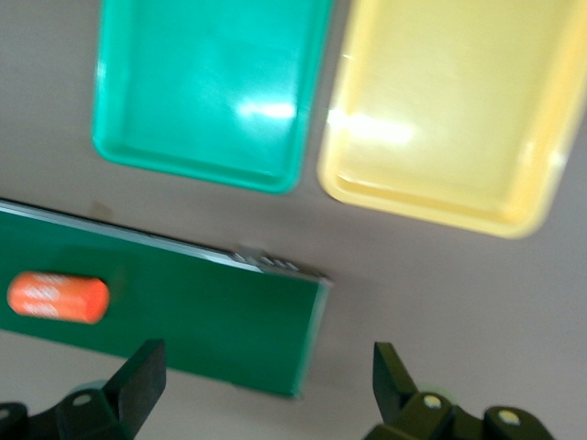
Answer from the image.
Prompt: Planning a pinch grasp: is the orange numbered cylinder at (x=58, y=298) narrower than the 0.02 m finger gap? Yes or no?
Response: No

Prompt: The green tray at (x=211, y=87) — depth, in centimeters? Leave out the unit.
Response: 42.9

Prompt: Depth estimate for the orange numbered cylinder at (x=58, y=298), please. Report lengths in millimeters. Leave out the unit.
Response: 365

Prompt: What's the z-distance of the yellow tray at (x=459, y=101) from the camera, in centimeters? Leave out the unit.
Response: 41.6

